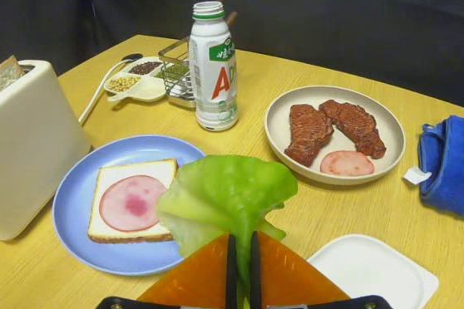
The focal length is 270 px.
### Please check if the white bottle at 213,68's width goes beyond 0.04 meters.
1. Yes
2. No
1. Yes

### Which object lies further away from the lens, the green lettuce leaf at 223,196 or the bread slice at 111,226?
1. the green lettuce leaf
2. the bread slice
2. the bread slice

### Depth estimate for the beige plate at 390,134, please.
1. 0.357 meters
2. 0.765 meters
1. 0.357 meters

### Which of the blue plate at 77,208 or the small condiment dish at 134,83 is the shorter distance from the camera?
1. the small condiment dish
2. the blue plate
2. the blue plate

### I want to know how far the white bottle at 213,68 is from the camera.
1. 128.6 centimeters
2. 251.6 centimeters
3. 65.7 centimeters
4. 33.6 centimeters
4. 33.6 centimeters

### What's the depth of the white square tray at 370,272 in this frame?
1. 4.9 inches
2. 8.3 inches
2. 8.3 inches

